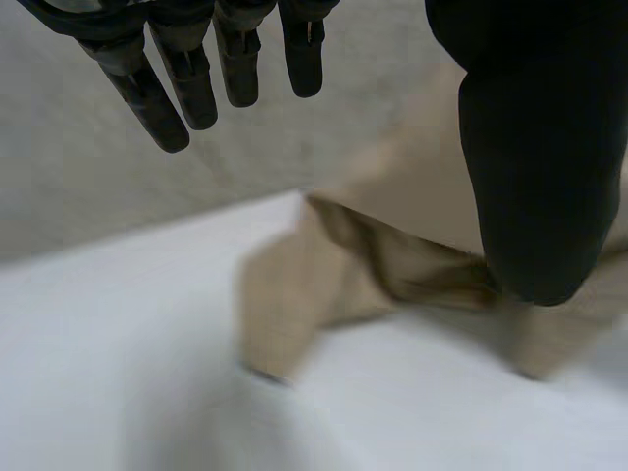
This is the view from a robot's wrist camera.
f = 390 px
Question: Pick the farther one: pixel (217,203) or pixel (25,86).
Answer: pixel (217,203)

Question: Pixel (141,371) further away than pixel (70,72)?
Answer: no

Question: Estimate how far from the lens pixel (383,31) is.
Answer: ~69.3 centimetres

Question: How long would a straight line from pixel (25,86) to pixel (264,75) be?
Answer: ~32.9 centimetres

